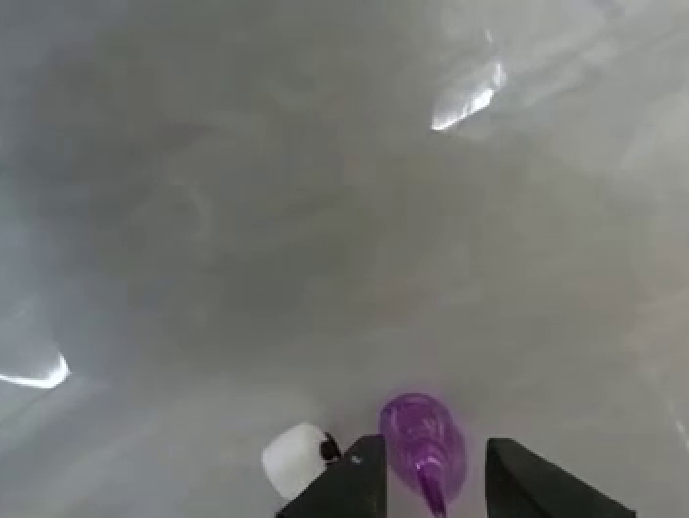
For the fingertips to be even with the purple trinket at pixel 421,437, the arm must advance 12 mm.
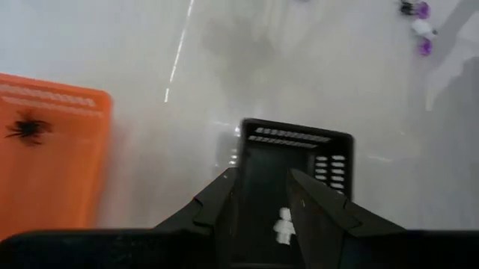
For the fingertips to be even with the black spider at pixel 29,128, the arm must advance 105 mm.
